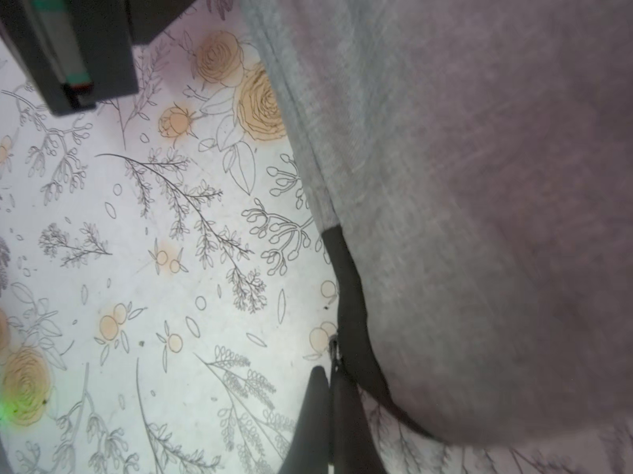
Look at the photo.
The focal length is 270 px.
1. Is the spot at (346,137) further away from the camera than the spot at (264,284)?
no
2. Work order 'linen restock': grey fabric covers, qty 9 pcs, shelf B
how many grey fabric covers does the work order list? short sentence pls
The work order lists 9 pcs of grey fabric covers.
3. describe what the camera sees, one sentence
A grey fabric item with a black strip along its edge lies on a white surface printed with flowers and leafy sprigs, with dark gripper parts showing at the bottom and top left.
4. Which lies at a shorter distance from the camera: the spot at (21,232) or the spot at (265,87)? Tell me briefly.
Going with the spot at (265,87).
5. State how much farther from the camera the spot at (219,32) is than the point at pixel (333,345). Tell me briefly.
Close to 3.2 cm.
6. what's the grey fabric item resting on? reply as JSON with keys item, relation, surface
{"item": "grey fabric item", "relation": "on", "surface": "white floral-print surface"}
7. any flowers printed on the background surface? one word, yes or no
Yes
